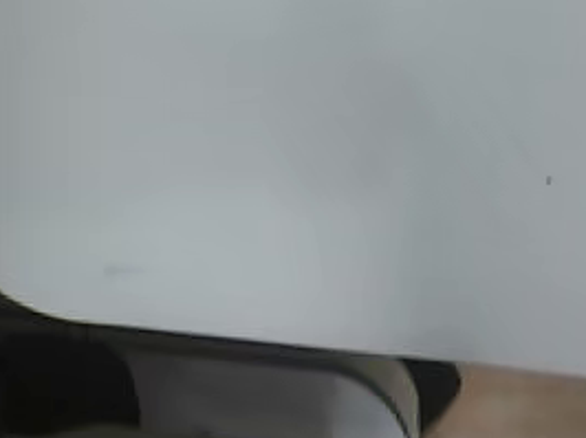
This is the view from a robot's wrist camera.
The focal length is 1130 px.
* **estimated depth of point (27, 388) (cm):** 31.1
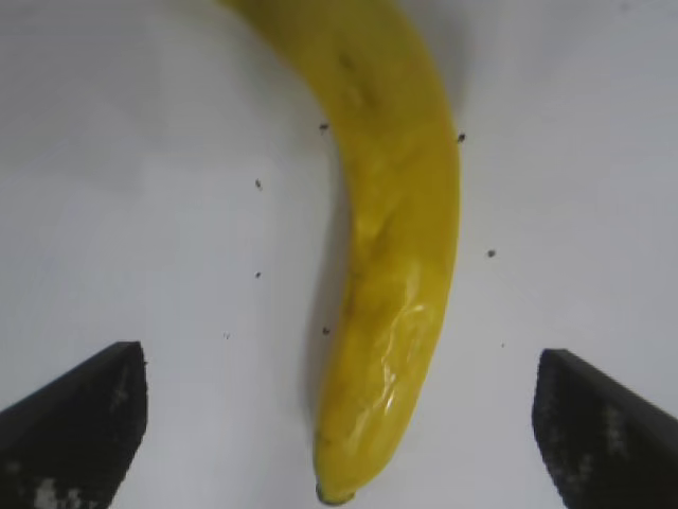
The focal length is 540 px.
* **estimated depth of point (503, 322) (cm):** 19.4
